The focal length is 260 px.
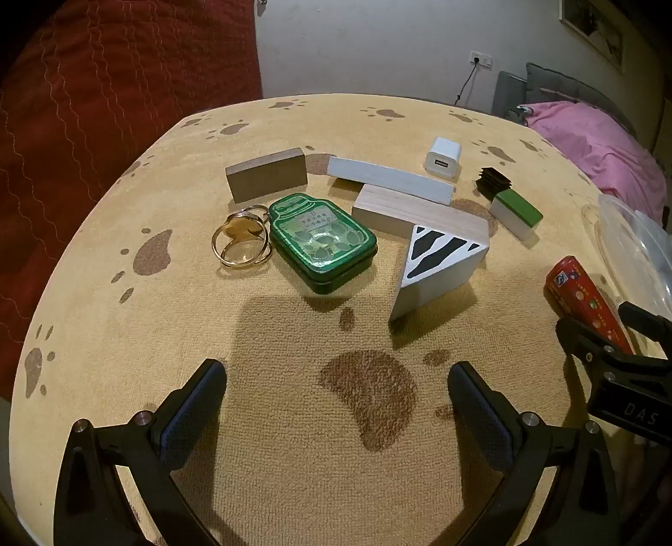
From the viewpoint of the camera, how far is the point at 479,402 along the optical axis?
0.245 ft

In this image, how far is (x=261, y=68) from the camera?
1.181m

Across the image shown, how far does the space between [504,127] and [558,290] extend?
413 mm

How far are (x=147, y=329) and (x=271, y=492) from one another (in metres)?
0.107

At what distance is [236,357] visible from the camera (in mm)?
111

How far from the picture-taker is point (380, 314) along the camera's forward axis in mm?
128

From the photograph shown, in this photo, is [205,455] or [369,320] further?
[369,320]

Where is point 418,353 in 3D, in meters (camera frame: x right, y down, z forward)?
(0.038, 0.037, 0.114)

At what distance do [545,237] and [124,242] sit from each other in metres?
0.353

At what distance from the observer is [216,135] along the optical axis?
0.291 m

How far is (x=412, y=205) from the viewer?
0.161m

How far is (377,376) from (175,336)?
0.103 meters

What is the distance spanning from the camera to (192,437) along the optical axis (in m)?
0.068

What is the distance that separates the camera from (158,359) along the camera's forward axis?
10.7cm

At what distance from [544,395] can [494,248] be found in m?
0.103

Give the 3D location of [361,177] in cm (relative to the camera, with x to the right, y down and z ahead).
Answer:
(1.8, -6.7, 17.5)

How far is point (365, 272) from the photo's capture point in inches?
5.67

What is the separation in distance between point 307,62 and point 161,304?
5.422 feet

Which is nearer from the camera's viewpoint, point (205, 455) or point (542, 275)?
point (205, 455)

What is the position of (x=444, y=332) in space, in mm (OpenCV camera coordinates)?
(54, 29, 121)

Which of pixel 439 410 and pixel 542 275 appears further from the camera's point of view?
pixel 542 275

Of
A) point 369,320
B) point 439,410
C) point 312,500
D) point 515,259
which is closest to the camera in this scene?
point 312,500

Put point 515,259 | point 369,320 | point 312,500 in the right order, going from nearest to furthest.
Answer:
point 312,500 < point 369,320 < point 515,259
